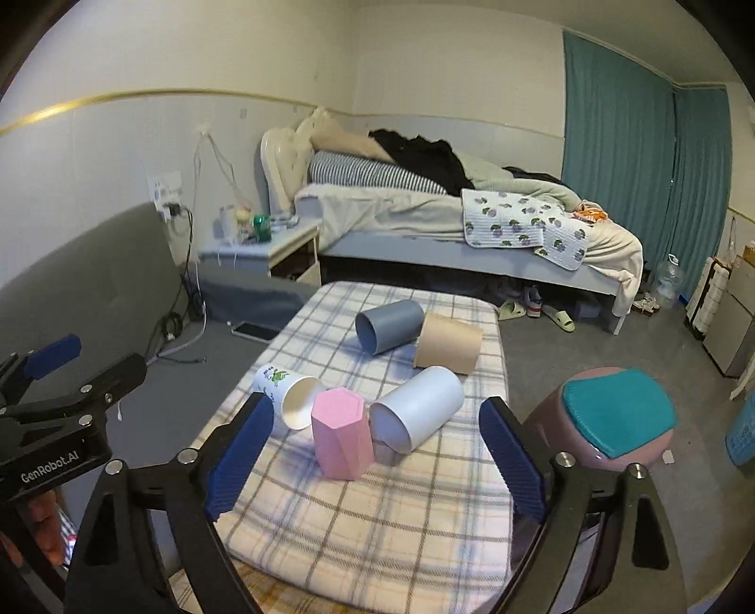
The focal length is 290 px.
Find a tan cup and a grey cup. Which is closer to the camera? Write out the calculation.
Tan cup: at (448, 344), depth ≈ 39.3 cm
Grey cup: at (389, 325), depth ≈ 44.7 cm
Comparison: 39.3 < 44.7
Closer to the camera: tan cup
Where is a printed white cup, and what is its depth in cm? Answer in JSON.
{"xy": [288, 391], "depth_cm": 31.3}
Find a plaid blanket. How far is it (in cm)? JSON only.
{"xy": [378, 519], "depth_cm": 24.5}
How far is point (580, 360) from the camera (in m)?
1.18
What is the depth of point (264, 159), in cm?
125.4
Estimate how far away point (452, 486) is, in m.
0.28
